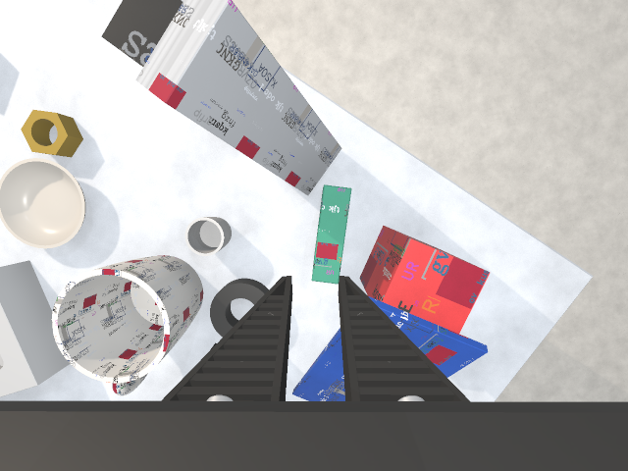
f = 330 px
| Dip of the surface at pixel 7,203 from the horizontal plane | 56° |
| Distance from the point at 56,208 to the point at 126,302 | 0.118 metres |
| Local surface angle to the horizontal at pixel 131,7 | 0° |
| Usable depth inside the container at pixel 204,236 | 0.027 metres |
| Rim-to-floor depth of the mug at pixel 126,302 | 0.087 metres |
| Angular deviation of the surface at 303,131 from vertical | 25° |
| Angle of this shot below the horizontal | 83° |
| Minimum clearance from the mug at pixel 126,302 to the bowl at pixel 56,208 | 0.056 metres |
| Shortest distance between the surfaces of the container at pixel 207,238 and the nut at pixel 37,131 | 0.141 metres |
